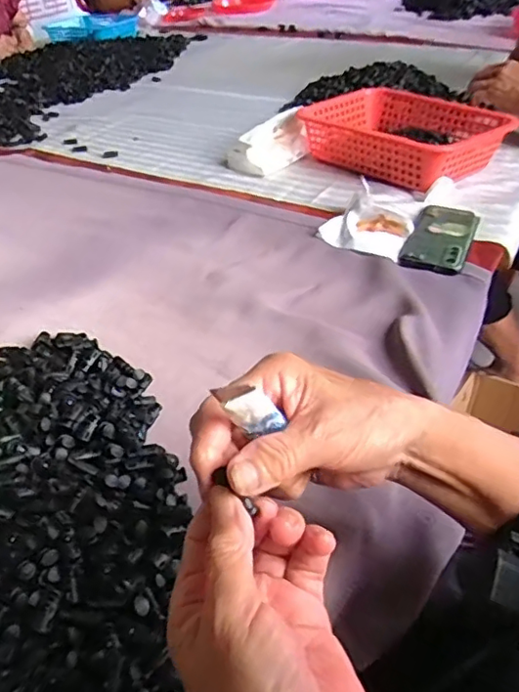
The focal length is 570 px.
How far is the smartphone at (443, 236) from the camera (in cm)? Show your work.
Opposite edges: (449, 207), (428, 271)
Actual size across the view ≈ 8.9 cm
Size in pixels = √((449 - 428)² + (271 - 207)²) = 67 px
Distance from the camera = focal length · actual size / size in pixels = 570 · 8.9 / 67 = 75.7 cm
